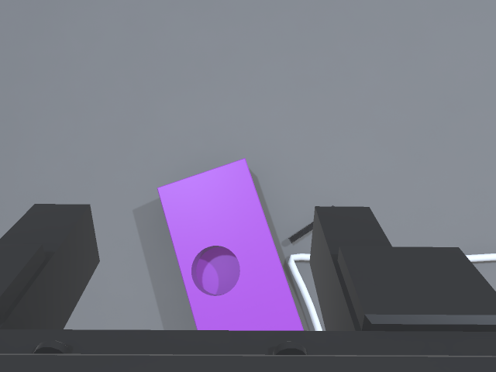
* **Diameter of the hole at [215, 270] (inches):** 1.1
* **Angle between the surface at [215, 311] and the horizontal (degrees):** 0
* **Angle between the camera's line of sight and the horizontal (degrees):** 77
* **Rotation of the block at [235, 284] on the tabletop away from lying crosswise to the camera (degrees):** 72
